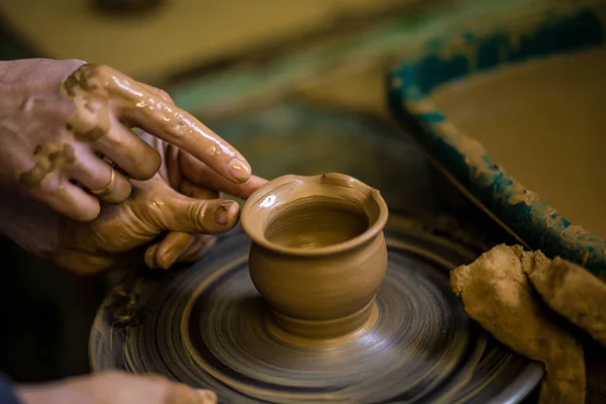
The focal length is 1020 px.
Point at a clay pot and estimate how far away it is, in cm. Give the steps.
Position in the image: (318, 251)
Opposite edges: (304, 177), (332, 336)
Span in the image = √((332 − 304)² + (336 − 177)²) = 161 px
Physical span ≈ 9.3 cm
Depth = focal length × physical span / span in the image = 1020 × 9.3 / 161 = 58.9 cm
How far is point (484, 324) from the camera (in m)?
0.587
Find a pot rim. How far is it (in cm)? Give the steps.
Position in the image: (317, 180)
Opposite edges: (240, 217), (388, 209)
Span in the image = √((388 − 240)² + (217 − 209)²) = 148 px
Physical span ≈ 8.6 cm
Depth = focal length × physical span / span in the image = 1020 × 8.6 / 148 = 59.3 cm
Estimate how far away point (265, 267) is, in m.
0.579
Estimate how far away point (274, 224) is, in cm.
62.0
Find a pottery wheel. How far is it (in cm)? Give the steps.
Position in the image: (272, 369)
Opposite edges: (93, 326), (541, 369)
Span in the image = √((541 − 93)² + (369 − 326)²) = 450 px
Physical span ≈ 26.4 cm
Depth = focal length × physical span / span in the image = 1020 × 26.4 / 450 = 59.8 cm
